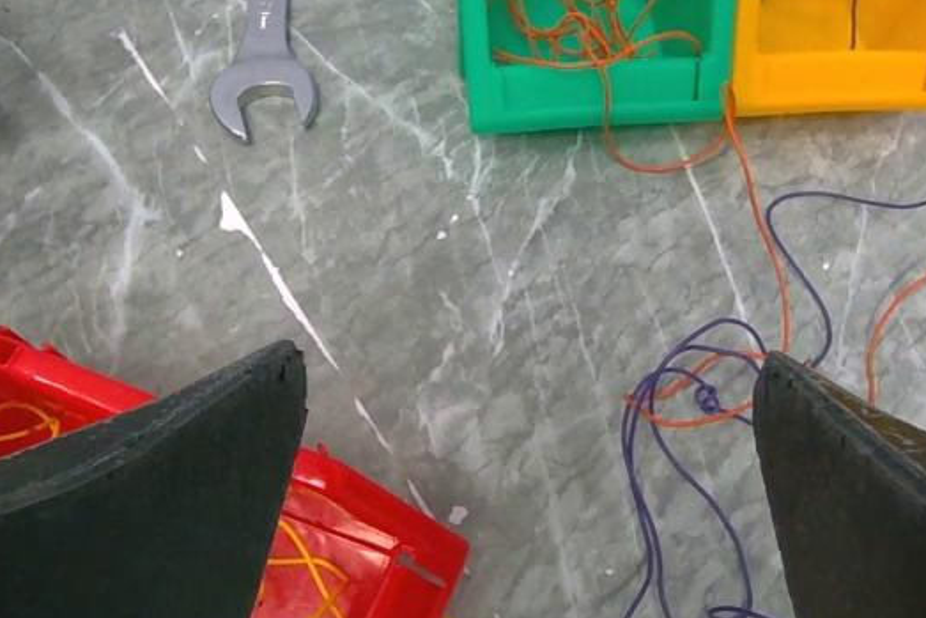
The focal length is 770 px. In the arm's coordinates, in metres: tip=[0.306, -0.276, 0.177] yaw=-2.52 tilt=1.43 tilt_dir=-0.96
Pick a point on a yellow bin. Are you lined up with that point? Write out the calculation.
Yellow bin: at (820, 62)
Spot straight below the gripper: (489, 538)
Gap right in the picture ~ 0.140 m
Gap up in the picture ~ 0.211 m
Picture right, in the arm's axes = (cos(yaw), sin(yaw)) = (cos(-2.52), sin(-2.52)) = (-0.813, -0.582)
Picture up, in the arm's axes = (-sin(yaw), cos(yaw)) = (0.582, -0.813)
Move = gap right * picture right + gap up * picture up = 0.140 * (-0.813, -0.582) + 0.211 * (0.582, -0.813) = (0.009, -0.253) m
Target = tip + move = (0.306, -0.276) + (0.009, -0.253) = (0.315, -0.529) m
Length of the move = sqrt(0.009**2 + (-0.253)**2) = 0.253 m
Lined up (within 0.02 m)? 0.253 >= 0.02, so no
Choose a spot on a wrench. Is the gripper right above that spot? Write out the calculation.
Wrench: at (262, 73)
Spot straight below the gripper: (489, 538)
Gap right in the picture ~ -0.122 m
Gap up in the picture ~ 0.204 m
Picture right, in the arm's axes = (cos(yaw), sin(yaw)) = (cos(-2.52), sin(-2.52)) = (-0.813, -0.582)
Picture up, in the arm's axes = (-sin(yaw), cos(yaw)) = (0.582, -0.813)
Move = gap right * picture right + gap up * picture up = -0.122 * (-0.813, -0.582) + 0.204 * (0.582, -0.813) = (0.218, -0.095) m
Target = tip + move = (0.306, -0.276) + (0.218, -0.095) = (0.524, -0.371) m
Length of the move = sqrt(0.218**2 + (-0.095)**2) = 0.238 m
Lined up (within 0.02 m)? 0.238 >= 0.02, so no
